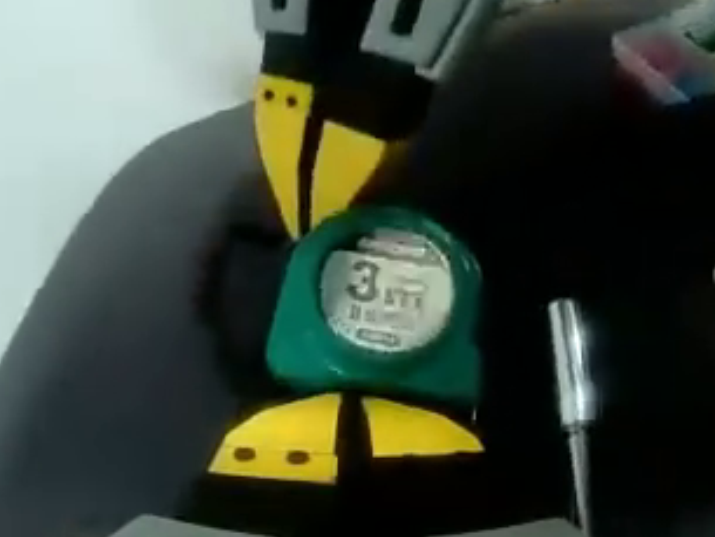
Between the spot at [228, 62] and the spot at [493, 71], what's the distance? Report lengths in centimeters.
Roughly 44.5 cm.
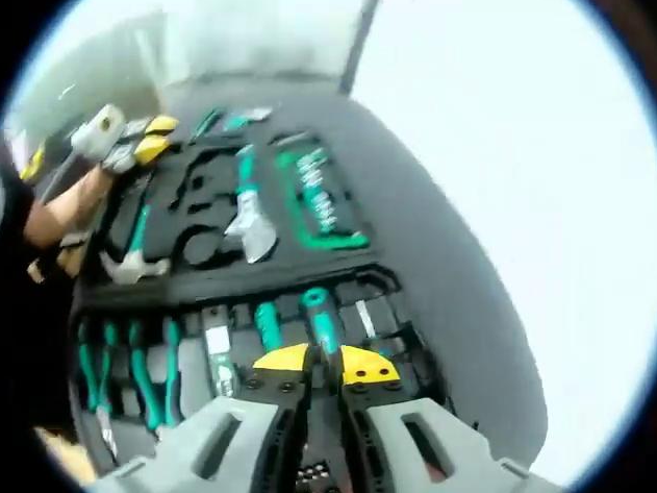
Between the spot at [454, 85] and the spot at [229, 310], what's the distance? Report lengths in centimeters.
Roughly 56.7 cm.
